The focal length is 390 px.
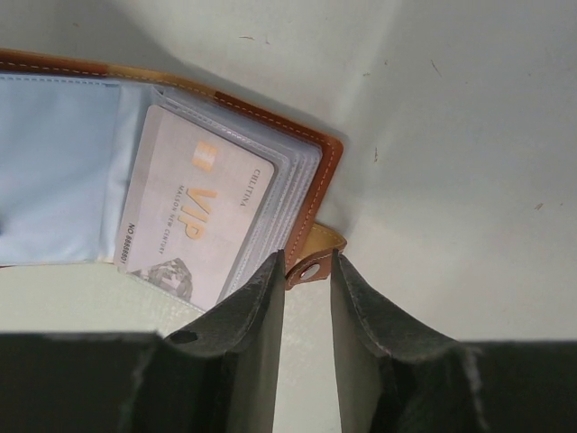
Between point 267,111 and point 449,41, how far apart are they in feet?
0.250

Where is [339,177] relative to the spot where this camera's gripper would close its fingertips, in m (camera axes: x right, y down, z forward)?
(0.016, -0.034, 0.023)

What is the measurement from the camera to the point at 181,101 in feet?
0.509

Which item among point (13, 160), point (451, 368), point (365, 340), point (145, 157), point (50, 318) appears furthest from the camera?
point (50, 318)

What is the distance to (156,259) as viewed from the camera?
7.37 inches

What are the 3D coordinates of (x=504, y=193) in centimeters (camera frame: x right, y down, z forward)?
(9.5, -1.0, 16.5)

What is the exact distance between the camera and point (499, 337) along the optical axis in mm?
198

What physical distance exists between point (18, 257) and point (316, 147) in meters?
0.137

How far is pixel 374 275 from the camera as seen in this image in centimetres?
19.2

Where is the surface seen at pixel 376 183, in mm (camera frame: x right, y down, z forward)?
(39, -15, 172)

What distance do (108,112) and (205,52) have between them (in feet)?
0.145

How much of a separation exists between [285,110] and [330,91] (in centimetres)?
2.0

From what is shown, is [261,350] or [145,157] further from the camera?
[145,157]

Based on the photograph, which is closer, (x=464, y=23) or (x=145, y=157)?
(x=464, y=23)

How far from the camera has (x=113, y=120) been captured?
15.6 centimetres

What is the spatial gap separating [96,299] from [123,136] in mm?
111

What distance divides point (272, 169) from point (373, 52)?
6.0cm

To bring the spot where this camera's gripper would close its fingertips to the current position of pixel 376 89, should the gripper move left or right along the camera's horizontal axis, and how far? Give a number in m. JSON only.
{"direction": "right", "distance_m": 0.028}

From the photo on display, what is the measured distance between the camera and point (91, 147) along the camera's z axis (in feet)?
0.518

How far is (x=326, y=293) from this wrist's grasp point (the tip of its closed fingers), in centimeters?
5.8

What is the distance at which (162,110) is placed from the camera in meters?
0.154

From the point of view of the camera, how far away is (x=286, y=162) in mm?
156

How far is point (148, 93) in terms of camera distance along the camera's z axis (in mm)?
155

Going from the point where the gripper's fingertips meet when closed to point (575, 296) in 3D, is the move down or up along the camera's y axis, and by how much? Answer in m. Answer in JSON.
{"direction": "down", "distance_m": 0.022}

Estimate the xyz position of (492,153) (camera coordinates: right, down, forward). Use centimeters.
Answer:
(8.6, -2.6, 15.8)

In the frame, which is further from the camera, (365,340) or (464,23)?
(464,23)

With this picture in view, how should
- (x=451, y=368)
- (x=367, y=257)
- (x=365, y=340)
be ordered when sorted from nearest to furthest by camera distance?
1. (x=451, y=368)
2. (x=365, y=340)
3. (x=367, y=257)
